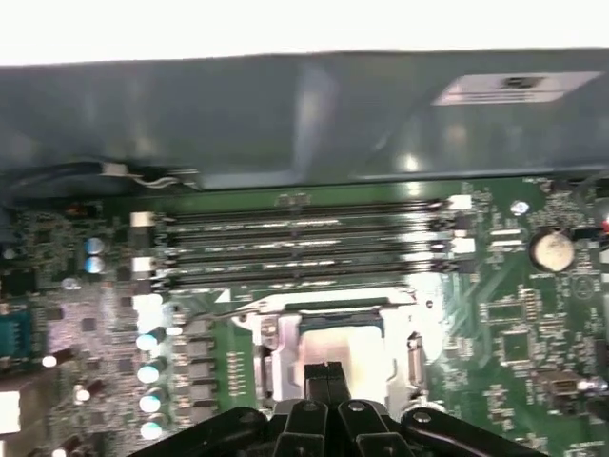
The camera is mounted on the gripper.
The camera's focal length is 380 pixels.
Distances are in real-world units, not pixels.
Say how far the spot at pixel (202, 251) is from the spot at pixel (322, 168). 73 mm
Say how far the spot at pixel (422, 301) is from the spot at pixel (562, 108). 116 mm
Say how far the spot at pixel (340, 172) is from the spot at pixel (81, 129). 105 mm
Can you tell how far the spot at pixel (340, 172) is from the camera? 172 mm
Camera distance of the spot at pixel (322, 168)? 157 mm
